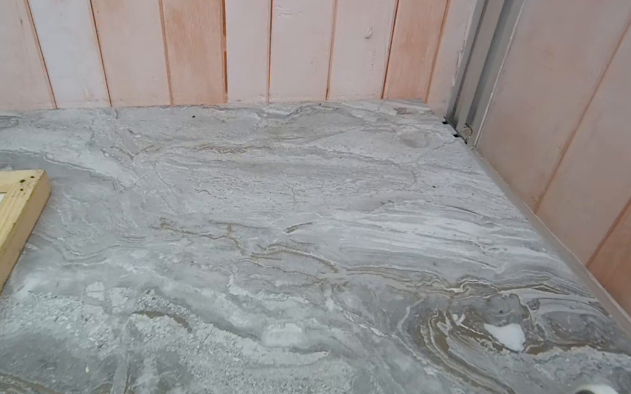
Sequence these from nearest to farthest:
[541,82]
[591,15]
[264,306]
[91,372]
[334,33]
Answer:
[91,372], [264,306], [591,15], [541,82], [334,33]

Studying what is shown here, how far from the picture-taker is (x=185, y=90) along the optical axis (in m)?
0.462

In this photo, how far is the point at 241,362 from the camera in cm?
21.9

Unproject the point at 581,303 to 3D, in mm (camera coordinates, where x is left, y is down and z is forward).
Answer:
(-163, 63, 283)

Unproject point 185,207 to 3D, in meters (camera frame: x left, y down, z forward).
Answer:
(0.108, 0.008, 0.319)

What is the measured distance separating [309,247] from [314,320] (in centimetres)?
6.1

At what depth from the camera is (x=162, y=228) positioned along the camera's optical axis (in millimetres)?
298

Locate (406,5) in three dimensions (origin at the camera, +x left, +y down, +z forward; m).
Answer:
(-0.093, -0.193, 0.465)

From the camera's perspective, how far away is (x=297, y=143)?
414mm

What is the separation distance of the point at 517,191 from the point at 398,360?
0.974 ft

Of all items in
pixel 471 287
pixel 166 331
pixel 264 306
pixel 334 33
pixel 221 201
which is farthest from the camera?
pixel 334 33

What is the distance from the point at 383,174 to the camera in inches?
15.02

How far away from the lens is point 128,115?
43.5cm

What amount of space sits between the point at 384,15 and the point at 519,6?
0.427 ft

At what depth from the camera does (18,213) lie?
26.5 cm

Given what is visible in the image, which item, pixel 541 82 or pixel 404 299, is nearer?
pixel 404 299

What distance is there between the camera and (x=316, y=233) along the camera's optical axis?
31.0 cm

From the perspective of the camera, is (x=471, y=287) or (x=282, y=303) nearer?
(x=282, y=303)

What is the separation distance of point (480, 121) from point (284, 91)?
233mm

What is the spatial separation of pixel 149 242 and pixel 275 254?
0.093 metres

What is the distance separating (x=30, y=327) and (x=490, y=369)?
263 mm

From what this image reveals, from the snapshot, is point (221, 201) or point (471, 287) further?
point (221, 201)

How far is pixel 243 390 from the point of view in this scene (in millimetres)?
207
